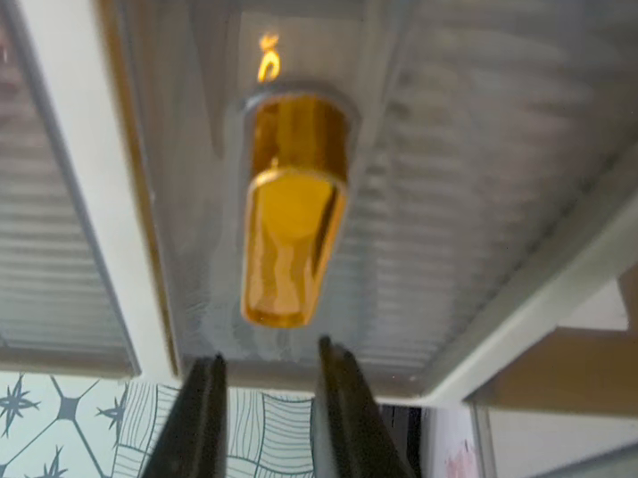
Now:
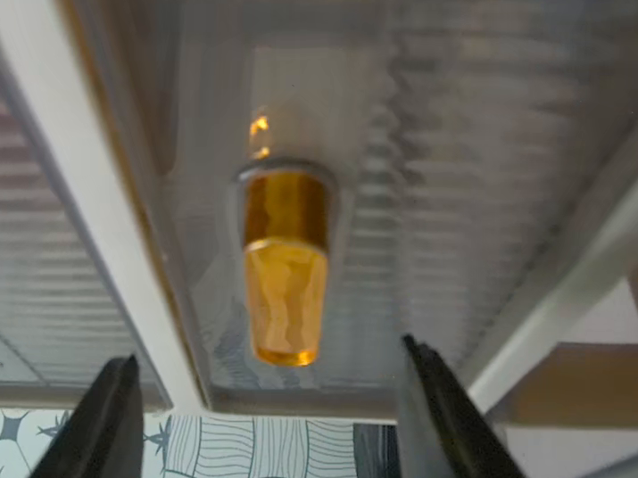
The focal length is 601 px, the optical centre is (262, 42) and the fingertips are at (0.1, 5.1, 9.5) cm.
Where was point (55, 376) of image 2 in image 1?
[15, 336]
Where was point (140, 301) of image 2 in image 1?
[119, 248]
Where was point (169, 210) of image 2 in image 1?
[159, 149]
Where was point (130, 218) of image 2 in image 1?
[120, 143]
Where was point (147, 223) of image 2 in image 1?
[138, 152]
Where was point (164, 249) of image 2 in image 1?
[153, 187]
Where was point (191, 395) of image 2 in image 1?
[162, 361]
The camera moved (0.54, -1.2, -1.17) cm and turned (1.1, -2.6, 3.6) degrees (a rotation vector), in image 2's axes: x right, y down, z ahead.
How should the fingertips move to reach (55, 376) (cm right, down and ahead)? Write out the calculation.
Match in image 1: (15, 336)
Lens distortion: small, but non-square pixels can throw off triangulation
Depth: about 15.4 cm
Right of the camera: about -5.3 cm
Down from the camera: about 8.0 cm
From the fingertips = (right, down, depth) - fingertips = (-5.3, 8.0, 15.4) - (0.1, 5.1, 9.5) = (-5.4, 2.9, 5.9) cm
Between the fingers? no
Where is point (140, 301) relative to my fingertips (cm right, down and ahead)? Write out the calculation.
Match in image 1: (119, 248)
Lens distortion: small, but non-square pixels can throw off triangulation
Depth: about 10.5 cm
Right of the camera: about -2.1 cm
Down from the camera: about 4.2 cm
From the fingertips = (right, down, depth) - fingertips = (-2.1, 4.2, 10.5) - (0.1, 5.1, 9.5) = (-2.2, -0.9, 1.0) cm
Between the fingers? maybe
